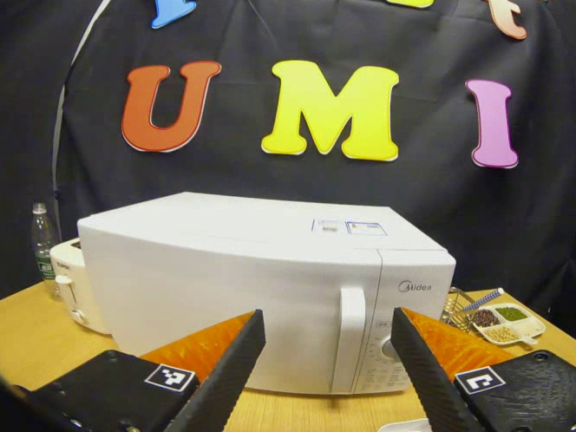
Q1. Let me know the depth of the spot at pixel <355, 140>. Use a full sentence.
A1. The photo places the spot at pixel <355, 140> at a depth of 63.4 centimetres.

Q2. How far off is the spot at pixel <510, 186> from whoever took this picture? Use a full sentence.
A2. Along the camera's viewing axis, the spot at pixel <510, 186> is 56.5 centimetres out.

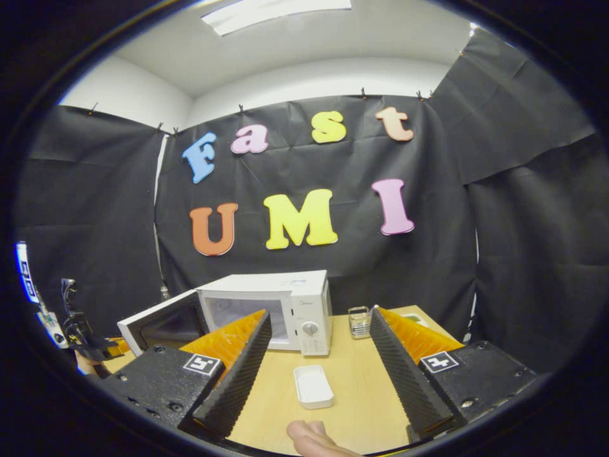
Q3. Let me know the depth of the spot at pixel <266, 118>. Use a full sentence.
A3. The photo places the spot at pixel <266, 118> at a depth of 107.2 centimetres.

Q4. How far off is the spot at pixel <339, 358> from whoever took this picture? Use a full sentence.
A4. Along the camera's viewing axis, the spot at pixel <339, 358> is 47.6 centimetres out.

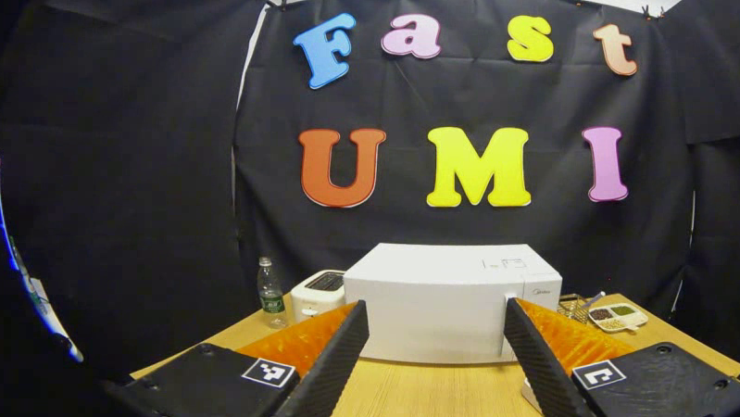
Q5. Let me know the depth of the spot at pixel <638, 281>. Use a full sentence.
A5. The photo places the spot at pixel <638, 281> at a depth of 69.5 centimetres.

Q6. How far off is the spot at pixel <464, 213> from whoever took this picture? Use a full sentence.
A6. Along the camera's viewing axis, the spot at pixel <464, 213> is 89.5 centimetres out.

